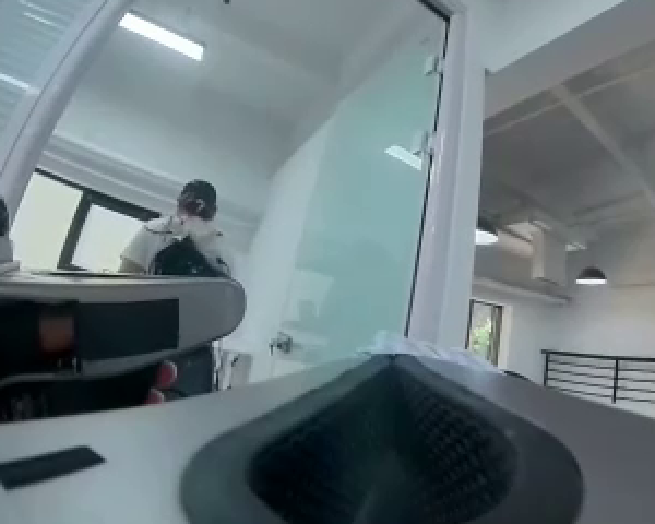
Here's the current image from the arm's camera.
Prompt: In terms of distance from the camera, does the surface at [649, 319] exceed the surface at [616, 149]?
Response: Yes

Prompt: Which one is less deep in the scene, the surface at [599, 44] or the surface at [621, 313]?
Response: Checking the surface at [599, 44] against the surface at [621, 313], the one with less depth is the surface at [599, 44].

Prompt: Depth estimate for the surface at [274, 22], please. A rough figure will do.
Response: The scene depth at the surface at [274, 22] is 2.3 metres.

